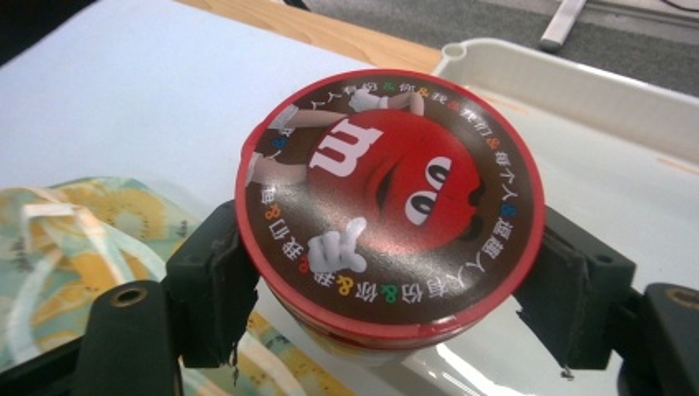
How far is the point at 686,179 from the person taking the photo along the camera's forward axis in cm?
21.4

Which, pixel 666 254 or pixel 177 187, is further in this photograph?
pixel 177 187

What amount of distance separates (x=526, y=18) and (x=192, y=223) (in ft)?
4.824

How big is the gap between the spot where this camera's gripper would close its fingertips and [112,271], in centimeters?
13.3

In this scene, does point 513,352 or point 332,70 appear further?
point 332,70

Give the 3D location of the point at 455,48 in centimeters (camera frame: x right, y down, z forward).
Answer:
(7.2, -10.0, 23.9)

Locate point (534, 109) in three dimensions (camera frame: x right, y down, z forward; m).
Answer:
(0.131, -0.062, 0.251)

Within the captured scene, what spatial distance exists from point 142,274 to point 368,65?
0.223 metres

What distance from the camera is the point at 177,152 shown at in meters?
0.272

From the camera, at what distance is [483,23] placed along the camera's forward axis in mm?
1322

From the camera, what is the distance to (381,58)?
311 mm

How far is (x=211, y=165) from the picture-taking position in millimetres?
263

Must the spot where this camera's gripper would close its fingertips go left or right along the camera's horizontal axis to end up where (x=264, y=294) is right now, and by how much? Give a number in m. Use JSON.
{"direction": "left", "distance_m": 0.057}

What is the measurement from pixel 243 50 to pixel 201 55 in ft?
0.127

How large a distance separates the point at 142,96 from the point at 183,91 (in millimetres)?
38

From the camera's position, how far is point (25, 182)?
272 millimetres

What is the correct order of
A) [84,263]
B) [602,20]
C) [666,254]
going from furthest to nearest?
1. [602,20]
2. [666,254]
3. [84,263]

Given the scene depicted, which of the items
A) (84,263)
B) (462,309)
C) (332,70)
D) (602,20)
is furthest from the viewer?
(602,20)

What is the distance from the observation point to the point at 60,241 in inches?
6.79

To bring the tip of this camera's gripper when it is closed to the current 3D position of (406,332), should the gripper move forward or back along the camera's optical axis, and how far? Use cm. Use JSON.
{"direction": "back", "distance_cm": 5.9}

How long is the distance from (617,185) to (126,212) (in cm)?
29.9

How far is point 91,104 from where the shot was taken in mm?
309

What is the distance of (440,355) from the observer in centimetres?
18.1

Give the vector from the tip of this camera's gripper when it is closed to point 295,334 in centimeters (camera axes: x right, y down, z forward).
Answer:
(-3.8, 6.7, 8.2)

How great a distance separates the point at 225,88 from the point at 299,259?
28.1 cm

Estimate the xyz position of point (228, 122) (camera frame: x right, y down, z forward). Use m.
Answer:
(-0.095, -0.059, 0.282)

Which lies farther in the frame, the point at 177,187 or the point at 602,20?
the point at 602,20
